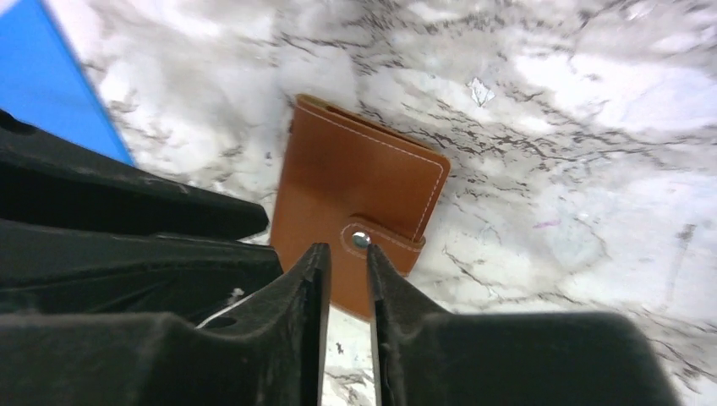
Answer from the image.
- For the blue board near (48, 97), what's the left/right correction for the gripper? Answer in millimetres.
- 205 mm to the left.
- Given the gripper's current pointing direction, how far ahead of the fingertips is the brown card holder near (364, 177)? Answer in millimetres.
- 37 mm.
- By how much, and which way, is the brown card holder near (364, 177) off to the side of the gripper? Answer in millimetres.
- 7 mm to the right.
